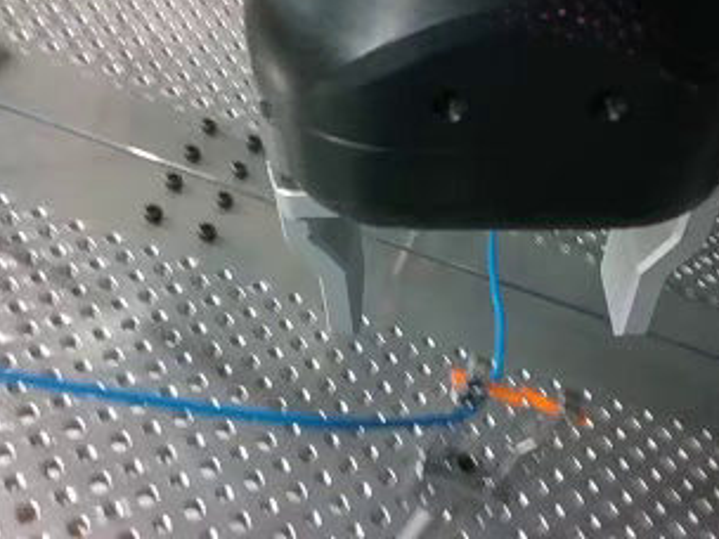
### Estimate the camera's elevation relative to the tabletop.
It's 12.3 in up.

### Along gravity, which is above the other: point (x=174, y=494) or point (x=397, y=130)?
Point (x=397, y=130) is higher.

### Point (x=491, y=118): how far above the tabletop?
It's 10.7 in up.

